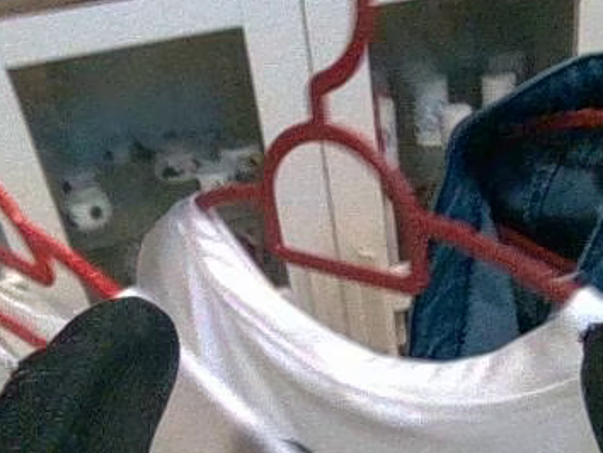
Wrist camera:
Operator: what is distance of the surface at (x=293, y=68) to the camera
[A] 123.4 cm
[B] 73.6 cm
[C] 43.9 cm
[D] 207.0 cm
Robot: B
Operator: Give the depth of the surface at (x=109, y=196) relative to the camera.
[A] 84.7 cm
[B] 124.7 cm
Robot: A
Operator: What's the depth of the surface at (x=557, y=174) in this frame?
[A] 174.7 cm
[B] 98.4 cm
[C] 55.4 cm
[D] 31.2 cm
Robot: D
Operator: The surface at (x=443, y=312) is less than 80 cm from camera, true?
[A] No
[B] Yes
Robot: B
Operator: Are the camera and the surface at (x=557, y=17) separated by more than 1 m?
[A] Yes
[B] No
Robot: B
